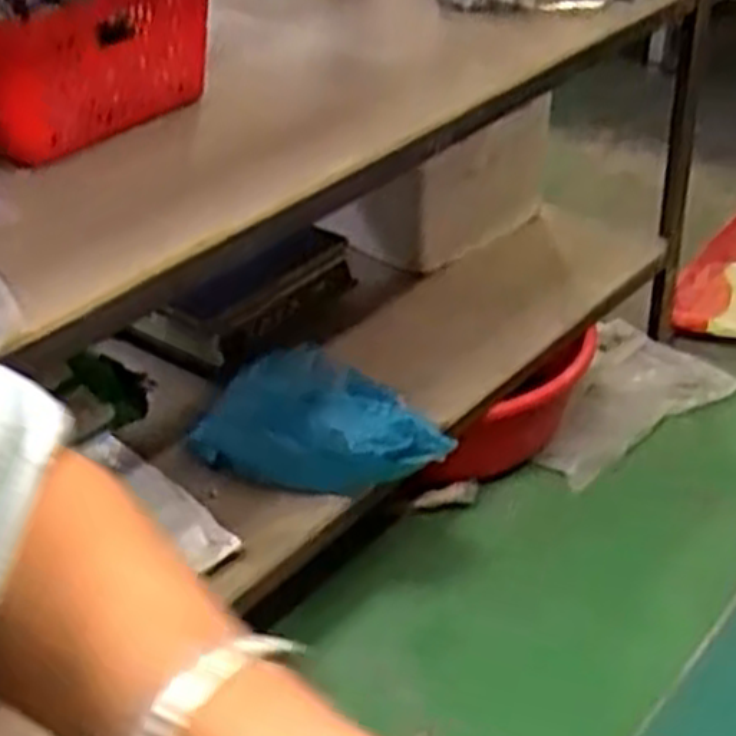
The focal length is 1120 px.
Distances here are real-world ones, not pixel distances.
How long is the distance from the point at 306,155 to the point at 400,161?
196 mm

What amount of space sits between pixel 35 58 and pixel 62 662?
879mm

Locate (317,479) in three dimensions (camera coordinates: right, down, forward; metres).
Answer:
(-0.055, 0.123, 1.224)

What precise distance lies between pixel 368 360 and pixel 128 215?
39.3 centimetres

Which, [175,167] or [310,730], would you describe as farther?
[175,167]

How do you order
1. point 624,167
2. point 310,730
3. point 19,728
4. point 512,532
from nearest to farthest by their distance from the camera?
point 310,730 < point 19,728 < point 512,532 < point 624,167

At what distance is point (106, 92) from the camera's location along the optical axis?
3.759 feet

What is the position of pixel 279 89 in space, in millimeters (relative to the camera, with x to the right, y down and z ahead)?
(-113, -351, 1436)

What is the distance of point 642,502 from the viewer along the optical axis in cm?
143.3

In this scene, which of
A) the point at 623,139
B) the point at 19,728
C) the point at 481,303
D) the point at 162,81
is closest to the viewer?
the point at 19,728

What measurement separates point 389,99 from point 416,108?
71mm

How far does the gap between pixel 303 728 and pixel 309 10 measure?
1.347m

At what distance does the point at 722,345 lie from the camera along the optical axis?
1735 millimetres

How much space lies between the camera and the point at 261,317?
1555 mm

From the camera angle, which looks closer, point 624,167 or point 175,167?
point 175,167

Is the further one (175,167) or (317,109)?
(175,167)

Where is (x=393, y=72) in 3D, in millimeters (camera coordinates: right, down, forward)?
(28, -325, 1259)

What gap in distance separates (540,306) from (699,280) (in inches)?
17.78

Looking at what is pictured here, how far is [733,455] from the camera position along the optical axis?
1.483 meters

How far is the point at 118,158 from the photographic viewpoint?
5.063 ft

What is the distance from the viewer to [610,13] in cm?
134.1

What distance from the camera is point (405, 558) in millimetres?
1468

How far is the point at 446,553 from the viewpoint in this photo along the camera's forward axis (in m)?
1.454
